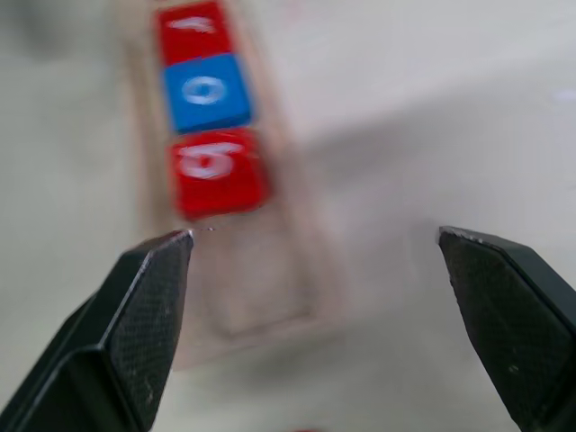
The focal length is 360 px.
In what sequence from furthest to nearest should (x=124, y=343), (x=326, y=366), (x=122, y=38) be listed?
(x=122, y=38)
(x=326, y=366)
(x=124, y=343)

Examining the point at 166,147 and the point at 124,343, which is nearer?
the point at 124,343

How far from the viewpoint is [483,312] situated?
3.12 inches

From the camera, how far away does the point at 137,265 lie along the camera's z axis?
0.070 meters

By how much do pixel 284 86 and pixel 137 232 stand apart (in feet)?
0.280

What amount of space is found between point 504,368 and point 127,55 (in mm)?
177

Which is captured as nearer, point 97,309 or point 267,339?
point 97,309

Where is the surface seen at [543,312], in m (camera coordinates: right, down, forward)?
(0.046, 0.017, 0.062)

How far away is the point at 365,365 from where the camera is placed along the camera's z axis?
11.1 cm

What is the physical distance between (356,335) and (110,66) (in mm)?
153

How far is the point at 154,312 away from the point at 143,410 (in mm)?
18

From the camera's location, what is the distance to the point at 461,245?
3.51 inches

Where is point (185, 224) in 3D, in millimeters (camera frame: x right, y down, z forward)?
(-35, 3, 128)

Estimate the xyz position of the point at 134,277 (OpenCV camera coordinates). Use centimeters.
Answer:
(-2.8, 1.2, 6.7)

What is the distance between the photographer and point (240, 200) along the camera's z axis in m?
0.123

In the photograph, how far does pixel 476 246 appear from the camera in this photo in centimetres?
8.2

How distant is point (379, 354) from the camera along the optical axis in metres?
0.112

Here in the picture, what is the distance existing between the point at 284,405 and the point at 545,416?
0.068 meters

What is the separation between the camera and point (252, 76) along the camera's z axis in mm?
153

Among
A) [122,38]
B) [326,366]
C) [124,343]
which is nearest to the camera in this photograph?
[124,343]

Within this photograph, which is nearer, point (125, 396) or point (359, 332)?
point (125, 396)

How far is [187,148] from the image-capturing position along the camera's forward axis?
4.88 inches
